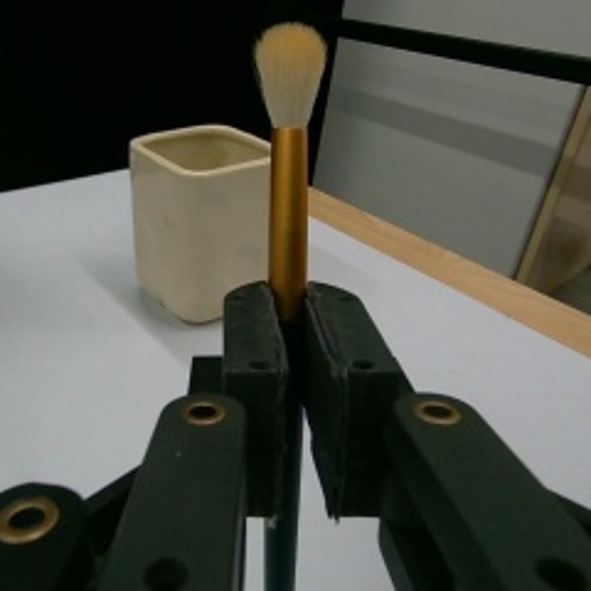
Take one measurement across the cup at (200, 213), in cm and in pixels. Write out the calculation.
True size ≈ 13.3 cm
Opposite edges: (200, 126), (200, 321)
Apparent size = 321 - 126 = 195 px
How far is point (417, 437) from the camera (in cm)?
6.3
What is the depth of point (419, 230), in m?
1.608
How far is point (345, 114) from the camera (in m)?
1.662
